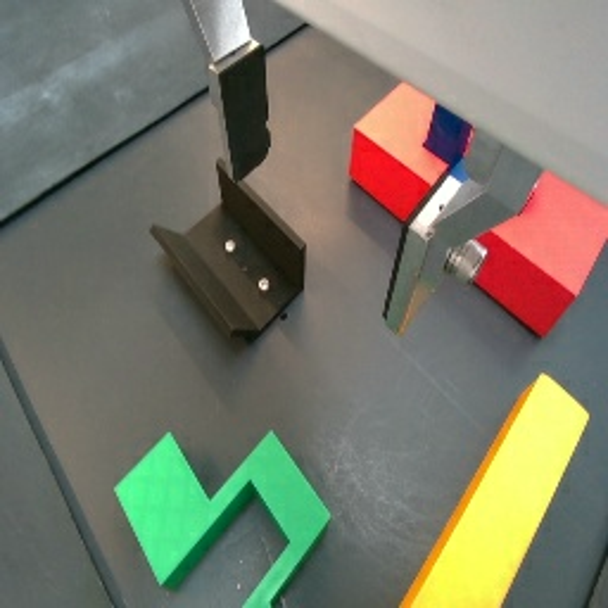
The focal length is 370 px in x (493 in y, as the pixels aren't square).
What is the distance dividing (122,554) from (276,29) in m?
0.533

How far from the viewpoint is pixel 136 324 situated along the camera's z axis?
1.124 feet

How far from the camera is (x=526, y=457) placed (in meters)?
0.253

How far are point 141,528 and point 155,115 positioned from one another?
37.4 centimetres

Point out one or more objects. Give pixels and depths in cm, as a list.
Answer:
- green block (219,511): 24.5 cm
- dark fixture (233,264): 36.5 cm

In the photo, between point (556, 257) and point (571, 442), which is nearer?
point (571, 442)

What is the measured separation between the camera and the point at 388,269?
0.370 metres

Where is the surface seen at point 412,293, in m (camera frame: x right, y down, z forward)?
(0.037, -0.003, 0.120)

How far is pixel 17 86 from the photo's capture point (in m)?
0.387

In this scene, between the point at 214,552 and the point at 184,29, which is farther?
the point at 184,29

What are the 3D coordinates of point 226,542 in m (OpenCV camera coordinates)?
(-0.050, 0.129, 0.264)

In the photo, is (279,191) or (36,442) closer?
(36,442)

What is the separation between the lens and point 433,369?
323mm

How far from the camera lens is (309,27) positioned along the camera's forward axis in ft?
1.887

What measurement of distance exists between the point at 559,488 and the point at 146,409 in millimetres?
329

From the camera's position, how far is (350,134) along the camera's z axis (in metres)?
0.462

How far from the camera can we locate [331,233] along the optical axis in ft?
1.279

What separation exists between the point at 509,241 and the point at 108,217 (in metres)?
0.397
